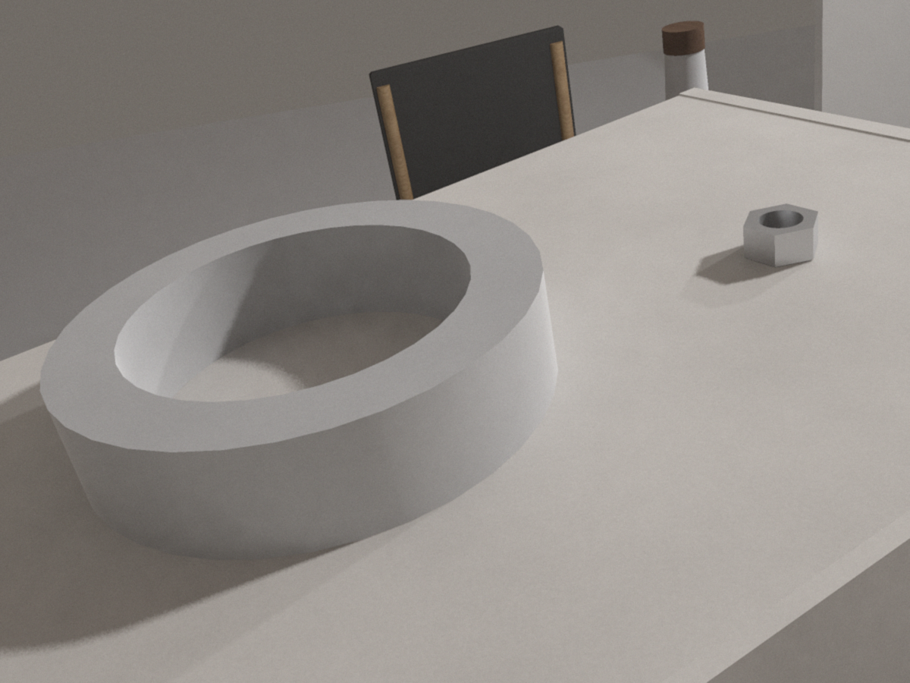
From the camera's viewpoint, is point <7, 356> closer in than the nut seen at <781, 235>?
1) Yes 2) No
Answer:
2)
Check whether the distance from the camera to point <136, 634> exceeds 20 centimetres.
1) Yes 2) No
Answer:
2)
Is point <122, 328> farther from the camera than point <596, 680>, or is it the other way around?
1) point <596, 680> 2) point <122, 328>
Answer:
2)
whats closer to the camera point <638, 99> or point <370, 475>
1) point <638, 99> 2) point <370, 475>
Answer:
2)
